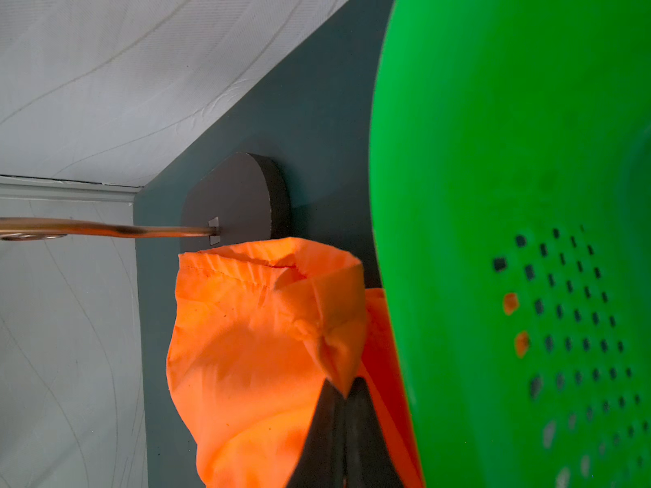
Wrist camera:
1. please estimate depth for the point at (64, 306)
Around 571 mm
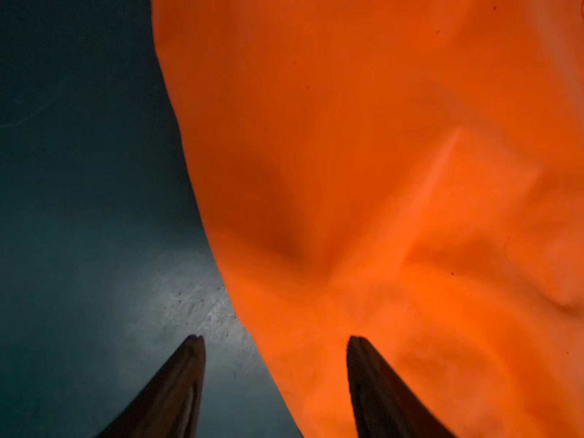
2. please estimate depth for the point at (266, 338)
Around 155 mm
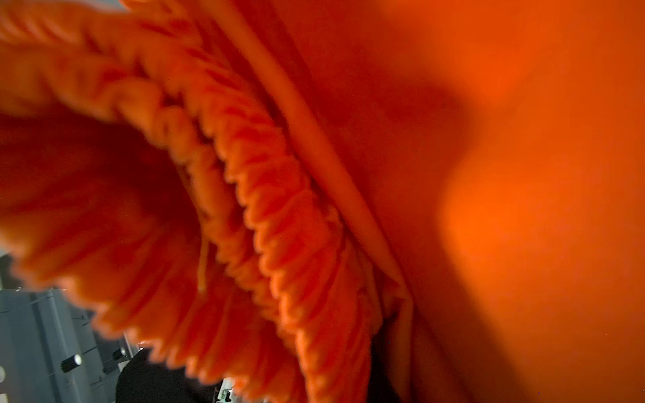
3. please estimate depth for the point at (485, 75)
Around 47 mm
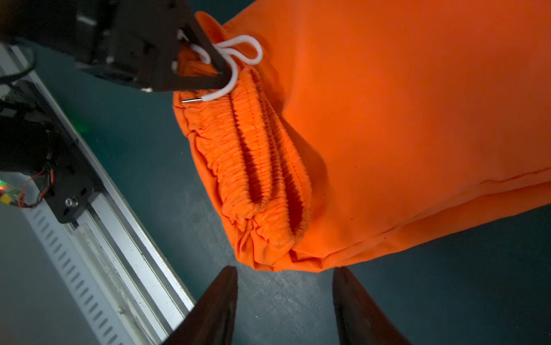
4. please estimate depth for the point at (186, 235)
Around 233 mm
